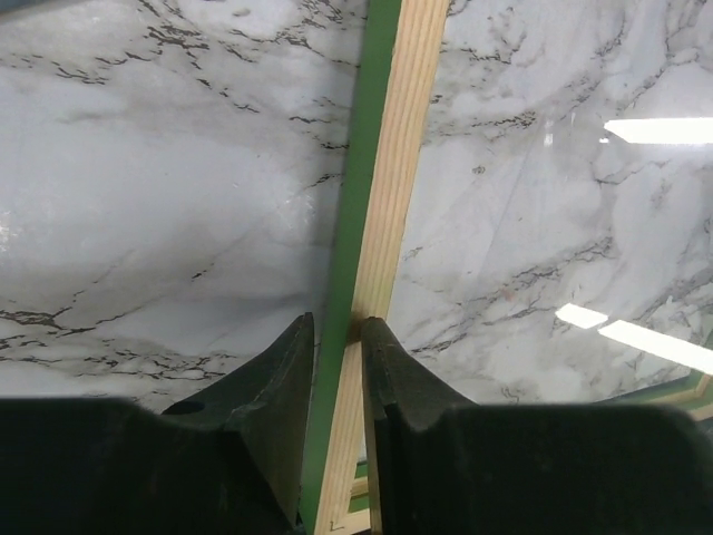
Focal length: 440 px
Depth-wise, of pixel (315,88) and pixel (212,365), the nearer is pixel (315,88).
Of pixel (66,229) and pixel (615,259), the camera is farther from pixel (615,259).
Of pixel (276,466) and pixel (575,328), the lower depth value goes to pixel (276,466).
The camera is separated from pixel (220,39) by 12.2 cm.
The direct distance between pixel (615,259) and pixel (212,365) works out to 21.4 cm.
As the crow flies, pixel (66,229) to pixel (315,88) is 8.5 cm.
